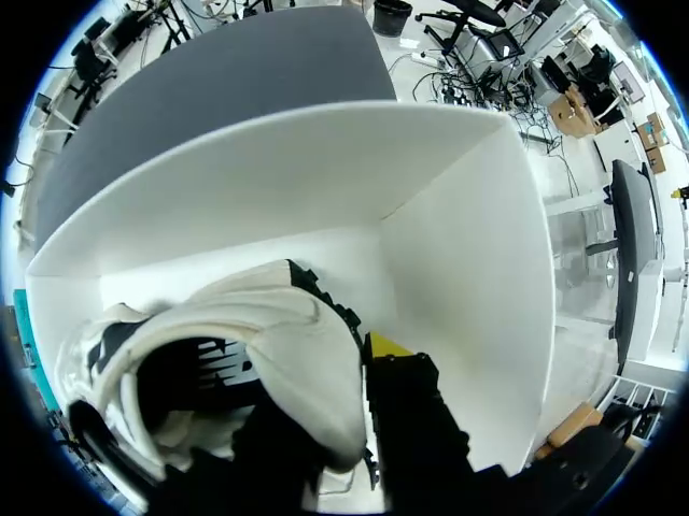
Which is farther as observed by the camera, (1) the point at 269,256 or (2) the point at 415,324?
(1) the point at 269,256

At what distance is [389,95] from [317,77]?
0.260 ft

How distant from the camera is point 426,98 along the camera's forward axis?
3.318ft

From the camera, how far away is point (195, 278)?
168 mm

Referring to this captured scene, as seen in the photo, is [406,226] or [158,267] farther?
[158,267]

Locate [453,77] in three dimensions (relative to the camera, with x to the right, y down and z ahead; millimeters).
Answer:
(672, -1133, 1023)

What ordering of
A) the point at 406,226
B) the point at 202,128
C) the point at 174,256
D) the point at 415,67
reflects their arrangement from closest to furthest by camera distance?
the point at 406,226 → the point at 174,256 → the point at 202,128 → the point at 415,67

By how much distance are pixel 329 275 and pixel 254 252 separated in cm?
6.4

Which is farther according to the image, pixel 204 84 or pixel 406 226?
pixel 204 84

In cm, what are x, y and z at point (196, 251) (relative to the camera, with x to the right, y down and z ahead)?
(-12.6, -0.2, 15.6)

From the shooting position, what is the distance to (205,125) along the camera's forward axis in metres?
0.18

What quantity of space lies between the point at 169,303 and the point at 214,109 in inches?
8.27

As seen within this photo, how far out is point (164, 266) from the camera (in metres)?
0.17

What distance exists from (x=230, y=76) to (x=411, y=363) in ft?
1.06

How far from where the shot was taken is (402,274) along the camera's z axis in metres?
0.16

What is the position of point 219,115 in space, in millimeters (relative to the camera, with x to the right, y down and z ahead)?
(-139, -146, 179)

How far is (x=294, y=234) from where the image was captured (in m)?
0.17

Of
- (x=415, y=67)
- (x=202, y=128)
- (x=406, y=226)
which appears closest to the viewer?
(x=406, y=226)

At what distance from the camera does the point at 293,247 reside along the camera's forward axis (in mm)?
174

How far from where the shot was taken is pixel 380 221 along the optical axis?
172 millimetres

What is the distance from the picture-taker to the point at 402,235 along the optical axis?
0.14m

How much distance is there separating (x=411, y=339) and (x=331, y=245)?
96mm

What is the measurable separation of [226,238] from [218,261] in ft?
0.16
